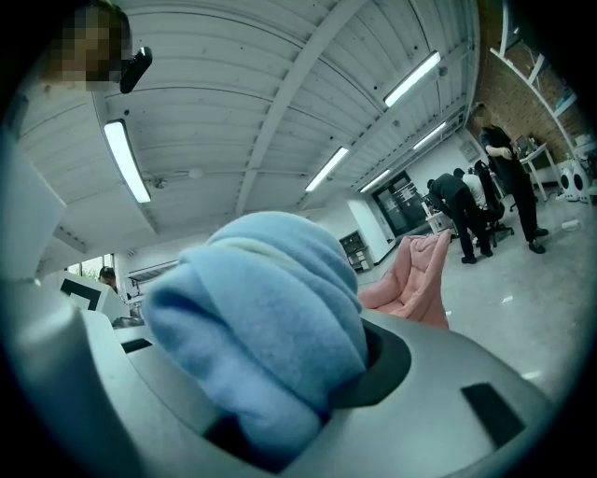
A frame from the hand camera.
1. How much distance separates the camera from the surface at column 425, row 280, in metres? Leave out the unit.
0.52
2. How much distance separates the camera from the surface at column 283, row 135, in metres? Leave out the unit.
1.93
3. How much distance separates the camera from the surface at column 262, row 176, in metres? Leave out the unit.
2.67
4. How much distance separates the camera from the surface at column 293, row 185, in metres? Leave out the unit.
3.43
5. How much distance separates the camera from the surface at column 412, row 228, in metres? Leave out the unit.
4.64
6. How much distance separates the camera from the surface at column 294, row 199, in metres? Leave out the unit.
4.17
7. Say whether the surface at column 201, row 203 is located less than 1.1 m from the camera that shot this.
No
